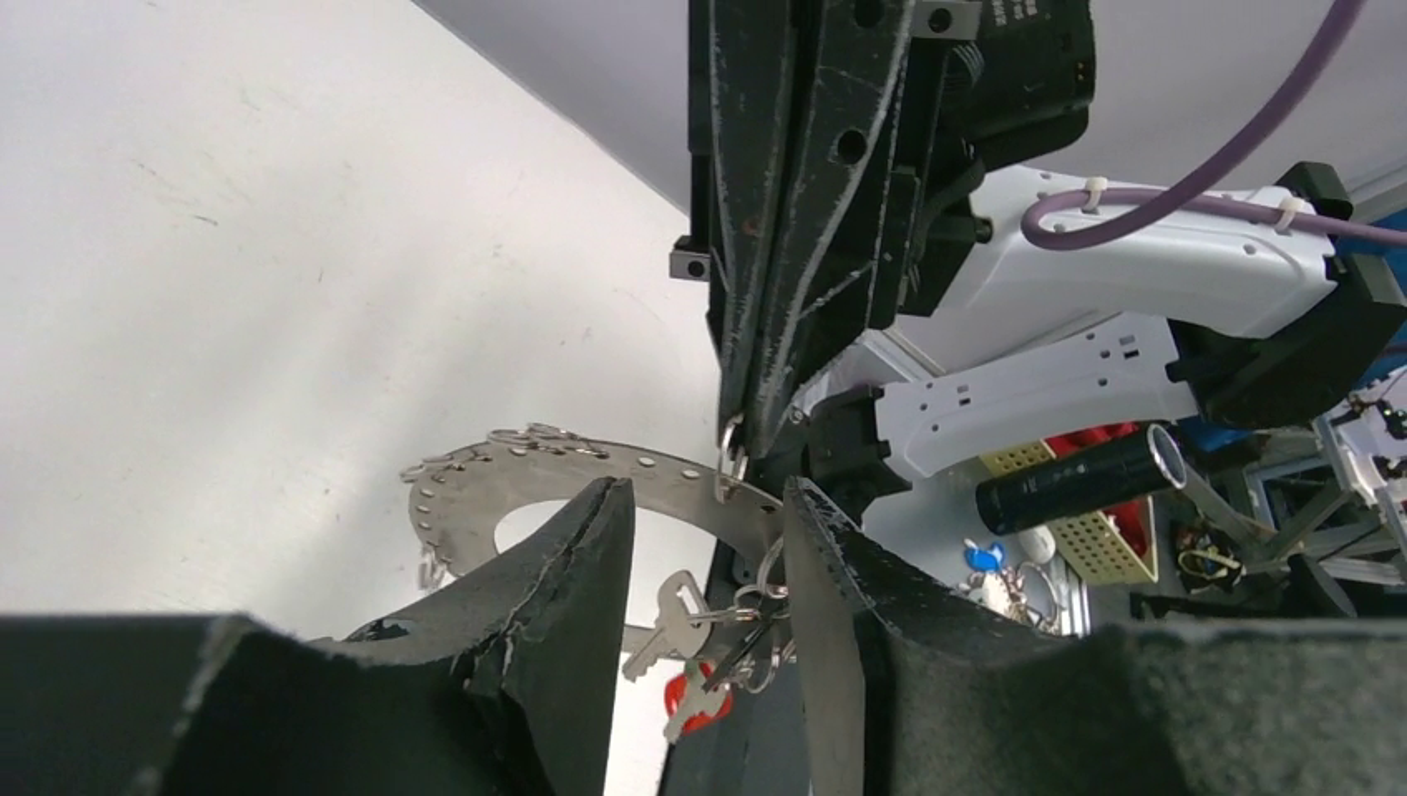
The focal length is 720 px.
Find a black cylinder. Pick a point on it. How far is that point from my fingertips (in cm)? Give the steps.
Where the fingertips would meet: pixel (705, 494), depth ~ 14.9 cm
Black cylinder: pixel (1125, 468), depth ~ 73.2 cm
Ahead = object depth - fingertip depth = 73.2 - 14.9 = 58.3 cm
Right of the fingertips ~ 42.4 cm
Down from the fingertips ~ 4.7 cm
Total distance = sqrt(ahead**2 + right**2 + down**2) = sqrt(58.3**2 + 42.4**2 + 4.7**2) = 72.2 cm
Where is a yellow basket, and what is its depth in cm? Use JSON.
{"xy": [1092, 546], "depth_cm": 90.7}
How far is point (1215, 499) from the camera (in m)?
3.085
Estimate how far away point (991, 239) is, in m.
0.330
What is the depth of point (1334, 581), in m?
2.772
